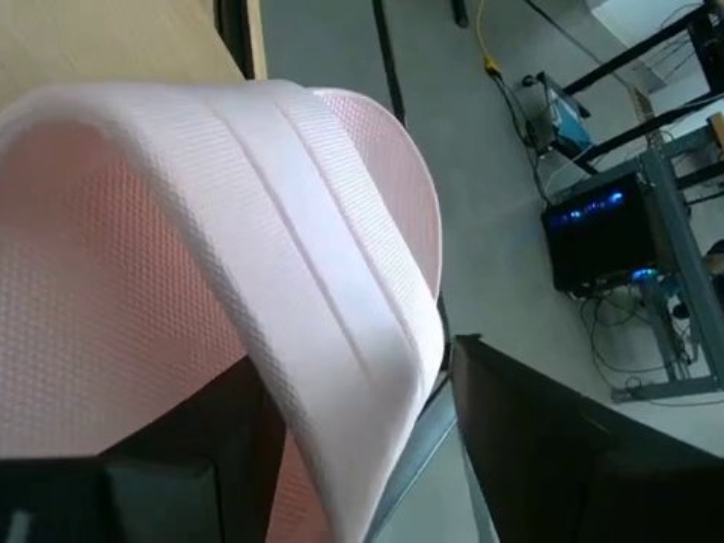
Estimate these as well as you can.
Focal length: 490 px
<question>How far apart are point (655, 364) and point (103, 367) in real space, point to point? Reply in plain English.</question>
<answer>I get 3.5 metres.</answer>
<question>Estimate how far from the lens point (86, 447) is. Reply in plain English.</question>
<answer>Estimated at 0.1 metres.</answer>
<question>If I'm looking through this camera, how far away is point (655, 364)? Reply in plain English.</question>
<answer>Point (655, 364) sits about 3.1 metres away.</answer>
<question>Say the depth of point (708, 278). Reply in plain English.</question>
<answer>Close to 2.5 metres.</answer>
<question>In this picture, how far from the camera is point (447, 65)? Reply in plain English.</question>
<answer>It's about 2.6 metres away.</answer>
<question>Measure point (673, 119) to point (447, 65), straight line. Reply in plain English.</question>
<answer>roughly 1.3 metres</answer>
<question>Report the point-to-point distance between point (696, 424) and point (86, 447). Reply in plain English.</question>
<answer>I get 3.7 metres.</answer>
